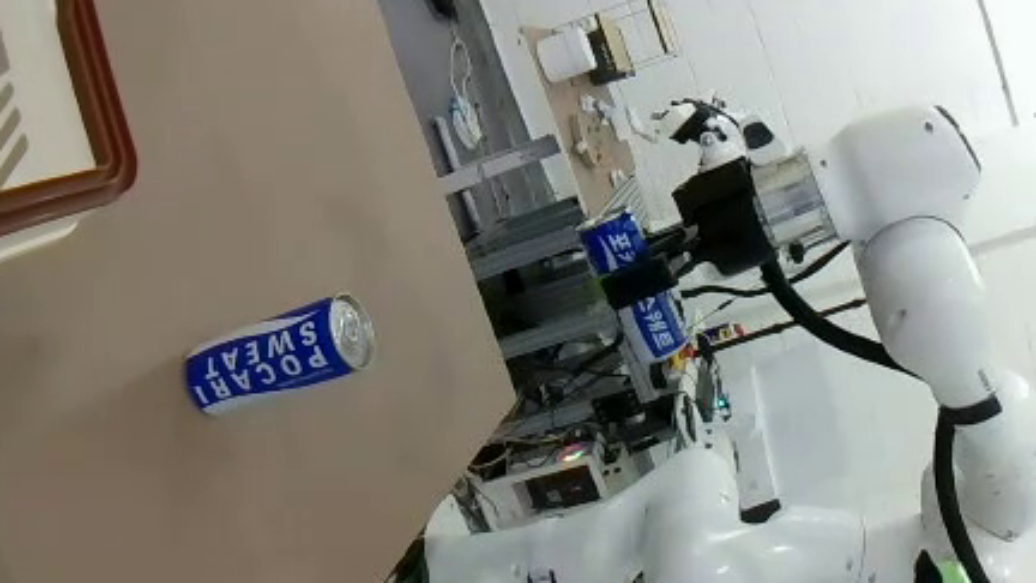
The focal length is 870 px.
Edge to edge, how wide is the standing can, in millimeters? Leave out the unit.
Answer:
47
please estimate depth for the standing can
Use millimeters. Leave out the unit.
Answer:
536
